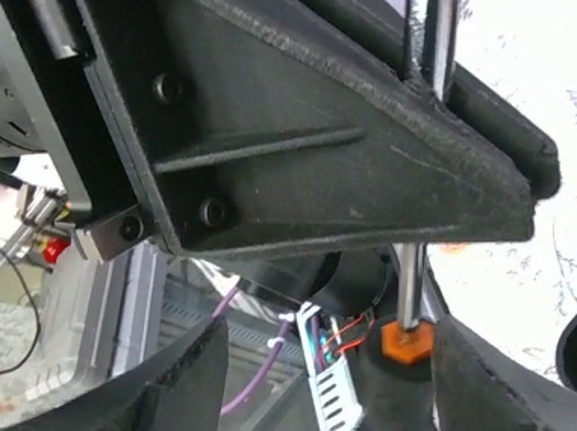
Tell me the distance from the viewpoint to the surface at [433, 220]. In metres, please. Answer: 0.113 metres
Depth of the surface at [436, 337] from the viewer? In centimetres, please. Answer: 15.0 centimetres
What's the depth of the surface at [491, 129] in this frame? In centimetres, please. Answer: 11.3 centimetres
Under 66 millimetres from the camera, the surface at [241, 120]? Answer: no
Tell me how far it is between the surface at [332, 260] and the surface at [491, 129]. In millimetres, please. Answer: 325 millimetres
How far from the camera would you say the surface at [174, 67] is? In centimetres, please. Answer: 13.4 centimetres
